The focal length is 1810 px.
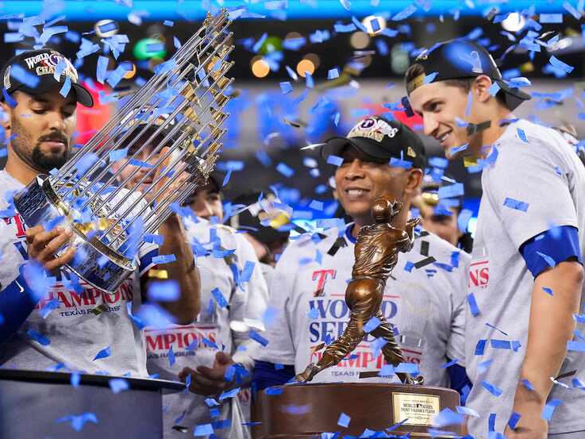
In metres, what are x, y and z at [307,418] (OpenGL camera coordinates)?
(0.03, -0.39, -3.53)

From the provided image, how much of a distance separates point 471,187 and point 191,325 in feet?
26.1

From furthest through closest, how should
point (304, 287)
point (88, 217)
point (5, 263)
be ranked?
point (304, 287), point (5, 263), point (88, 217)

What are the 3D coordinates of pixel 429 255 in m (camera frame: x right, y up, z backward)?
(0.42, -0.11, -5.52)

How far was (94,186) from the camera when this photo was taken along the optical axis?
13.4 ft

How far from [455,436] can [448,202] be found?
2146 millimetres

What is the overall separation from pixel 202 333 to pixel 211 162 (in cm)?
207

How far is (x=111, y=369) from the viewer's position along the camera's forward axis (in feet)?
15.1

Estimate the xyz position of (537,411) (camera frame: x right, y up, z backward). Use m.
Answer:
(0.53, -0.41, -3.89)

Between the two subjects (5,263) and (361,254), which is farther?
(5,263)

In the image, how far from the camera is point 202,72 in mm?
4183

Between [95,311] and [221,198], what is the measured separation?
3.53 m

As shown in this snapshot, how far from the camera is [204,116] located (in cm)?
412

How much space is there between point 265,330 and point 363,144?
65 cm

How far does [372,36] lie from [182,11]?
1019cm

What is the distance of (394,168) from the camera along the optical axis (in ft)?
18.3

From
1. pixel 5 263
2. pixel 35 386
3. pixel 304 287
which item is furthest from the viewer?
pixel 304 287

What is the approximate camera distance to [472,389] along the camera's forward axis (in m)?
4.46

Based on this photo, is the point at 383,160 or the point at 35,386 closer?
the point at 35,386

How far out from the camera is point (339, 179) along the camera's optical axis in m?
5.59

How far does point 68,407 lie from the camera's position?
3.06 metres

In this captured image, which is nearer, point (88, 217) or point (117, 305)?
point (88, 217)

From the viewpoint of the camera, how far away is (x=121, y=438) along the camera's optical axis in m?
3.14
